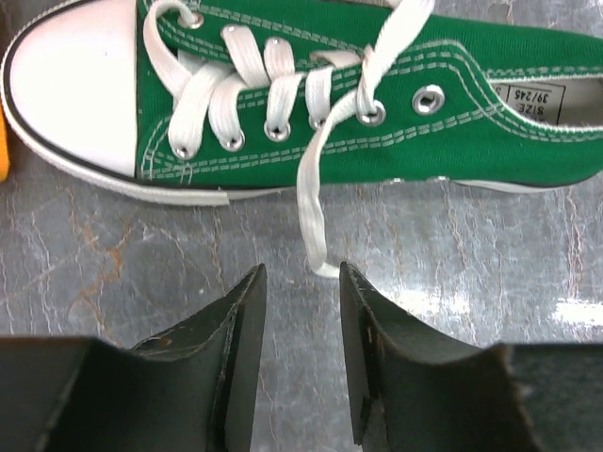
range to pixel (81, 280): 18.2 cm
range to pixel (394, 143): 12.8 cm
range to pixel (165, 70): 13.0 cm
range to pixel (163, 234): 18.2 cm
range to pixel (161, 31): 13.0 cm
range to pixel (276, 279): 18.6 cm
